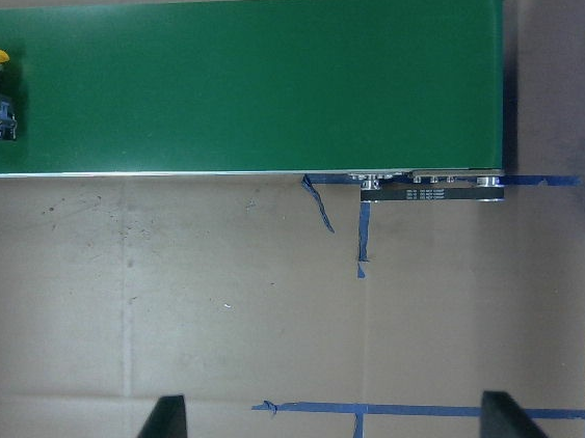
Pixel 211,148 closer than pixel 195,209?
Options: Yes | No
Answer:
Yes
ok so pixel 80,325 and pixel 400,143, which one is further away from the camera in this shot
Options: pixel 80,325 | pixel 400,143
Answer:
pixel 80,325
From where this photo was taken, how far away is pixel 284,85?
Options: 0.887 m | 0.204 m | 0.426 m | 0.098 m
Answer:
0.426 m
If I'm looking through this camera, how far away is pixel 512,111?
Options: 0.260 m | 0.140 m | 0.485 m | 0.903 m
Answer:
0.485 m
